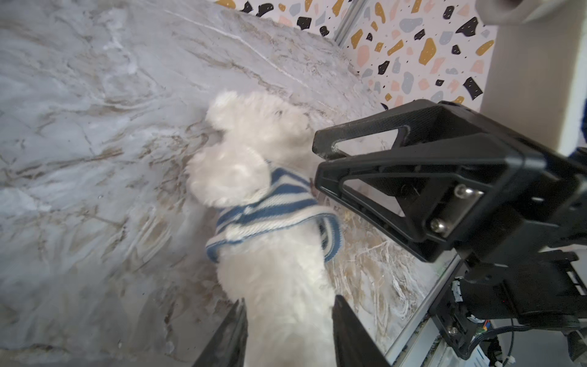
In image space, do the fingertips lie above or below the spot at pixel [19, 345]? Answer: Above.
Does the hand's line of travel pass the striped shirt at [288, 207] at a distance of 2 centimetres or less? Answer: yep
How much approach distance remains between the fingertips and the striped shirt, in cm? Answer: Approx. 7.5 centimetres.
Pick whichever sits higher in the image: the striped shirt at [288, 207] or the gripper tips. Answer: The striped shirt at [288, 207].
